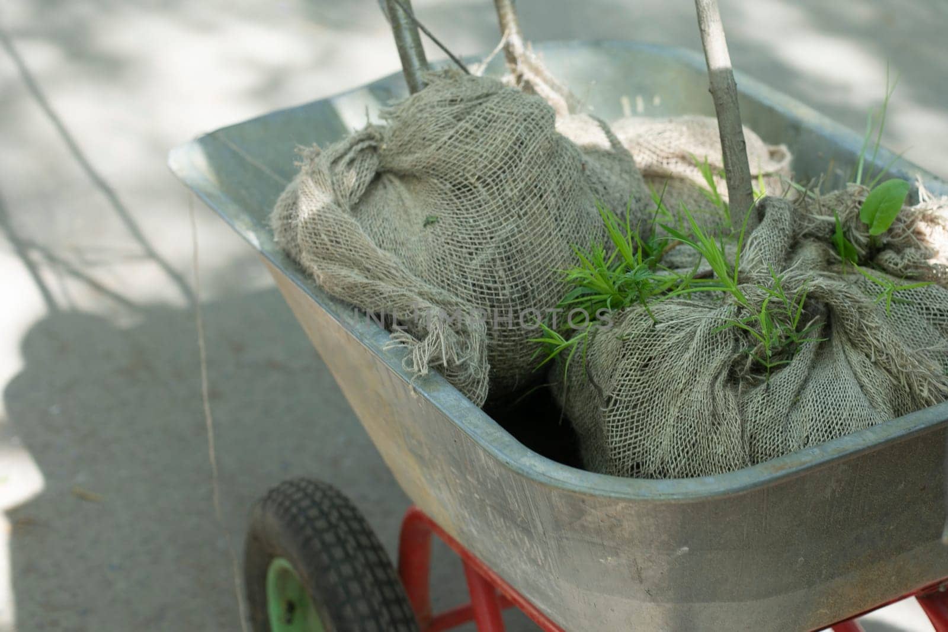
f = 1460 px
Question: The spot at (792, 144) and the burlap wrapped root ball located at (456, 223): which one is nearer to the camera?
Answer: I'd say the burlap wrapped root ball located at (456, 223).

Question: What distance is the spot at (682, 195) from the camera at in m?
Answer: Close to 1.65 m.

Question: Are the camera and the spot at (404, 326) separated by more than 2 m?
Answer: No

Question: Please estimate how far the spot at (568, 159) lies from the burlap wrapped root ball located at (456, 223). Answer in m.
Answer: Roughly 0.13 m in a straight line.

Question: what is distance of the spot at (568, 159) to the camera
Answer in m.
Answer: Estimated at 1.47 m.

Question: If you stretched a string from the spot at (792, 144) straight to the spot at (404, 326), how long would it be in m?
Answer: My estimate is 0.65 m.

